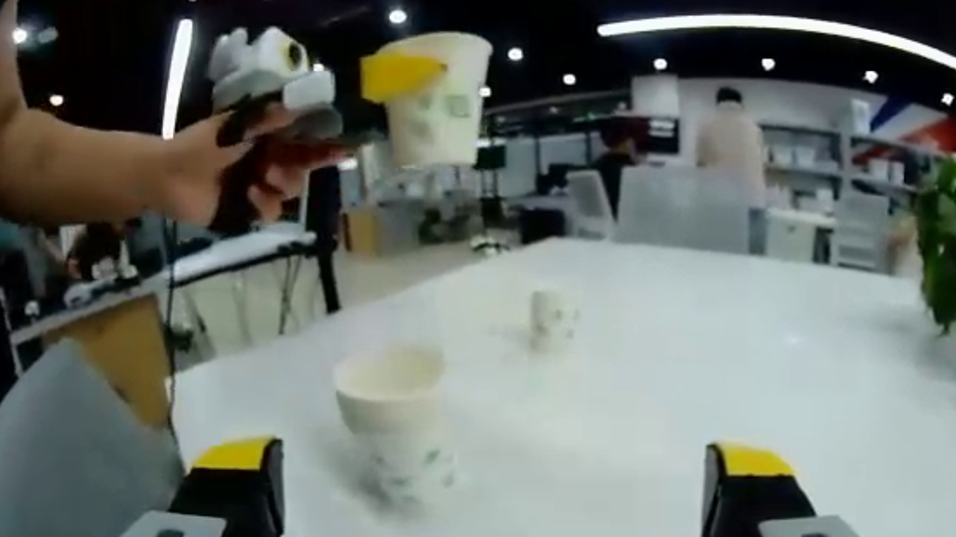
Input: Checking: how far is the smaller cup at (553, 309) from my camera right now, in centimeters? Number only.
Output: 42.4
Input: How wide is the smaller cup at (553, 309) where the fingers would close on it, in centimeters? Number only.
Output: 5.6
